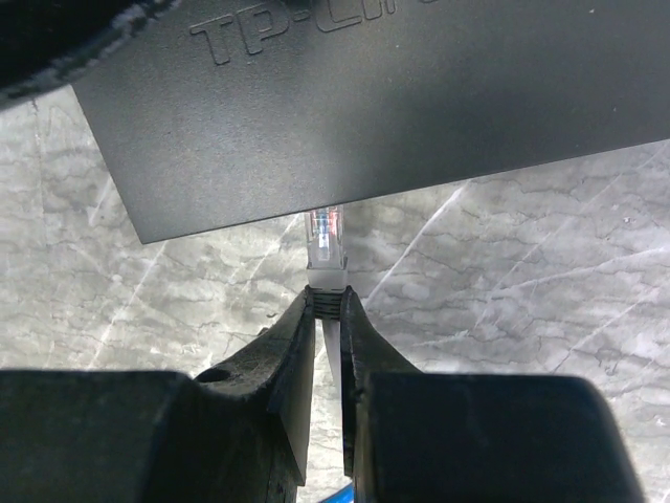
> Which is the far one, point [245, 374] or point [186, 189]? Format: JSON
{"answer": "point [186, 189]"}
> Depth check: is point [319, 346] in front of point [601, 471] from the camera's point of view? Format: JSON
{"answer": false}
> From where this photo was taken, how far away is point [91, 352]? Use centimeters. Format: JSON
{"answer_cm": 19.1}
